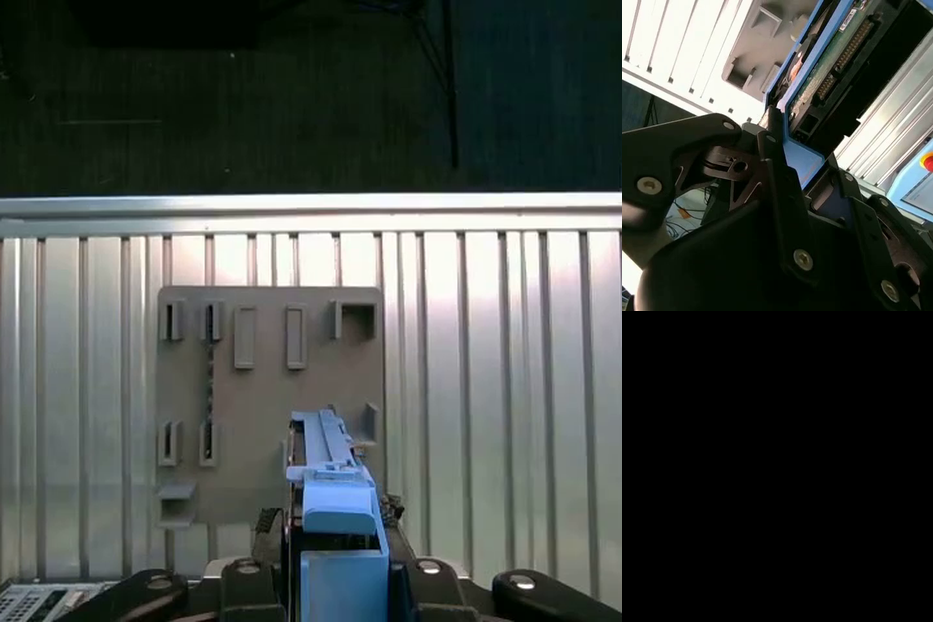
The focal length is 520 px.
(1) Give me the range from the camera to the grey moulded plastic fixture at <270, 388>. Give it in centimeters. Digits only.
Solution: 46.7
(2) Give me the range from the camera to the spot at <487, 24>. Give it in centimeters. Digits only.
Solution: 135.0
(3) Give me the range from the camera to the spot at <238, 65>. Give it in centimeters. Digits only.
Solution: 130.7
